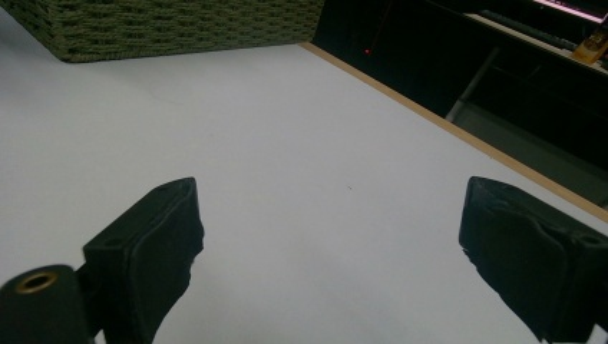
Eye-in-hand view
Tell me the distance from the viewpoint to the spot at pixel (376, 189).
The depth is 0.262 metres.

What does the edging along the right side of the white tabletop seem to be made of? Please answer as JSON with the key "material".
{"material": "wood or wood-look trim"}

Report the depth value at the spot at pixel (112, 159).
I'd estimate 0.202 metres.

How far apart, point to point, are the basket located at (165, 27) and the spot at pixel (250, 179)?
Approximately 0.209 metres.

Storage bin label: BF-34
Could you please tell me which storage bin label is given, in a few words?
Storage bin BF-34

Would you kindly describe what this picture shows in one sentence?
A gripper's two dark fingers reach over a mostly bare white tabletop, with a green woven container at the far edge and a dark area with a lit screen in the background.

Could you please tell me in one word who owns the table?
Unknown

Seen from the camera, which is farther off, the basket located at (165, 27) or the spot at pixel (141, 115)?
The basket located at (165, 27) is the farther one.

